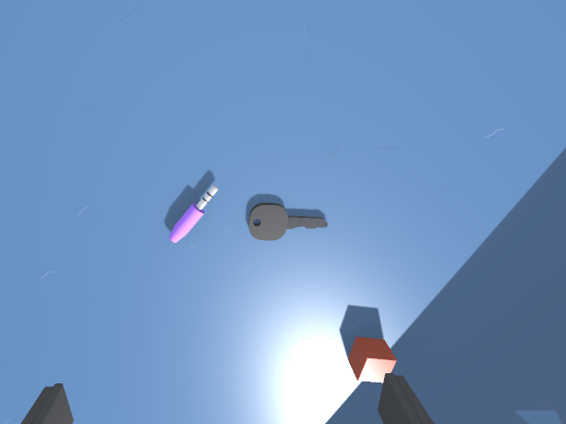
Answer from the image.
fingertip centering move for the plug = 1.7 centimetres left / 1.3 centimetres up
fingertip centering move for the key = 2.7 centimetres right / 0.8 centimetres up
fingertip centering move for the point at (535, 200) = 16.3 centimetres right / 1.6 centimetres up
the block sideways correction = 8.3 centimetres right
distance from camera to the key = 18.4 centimetres
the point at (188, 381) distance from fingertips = 15.0 centimetres
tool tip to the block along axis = 8.9 centimetres
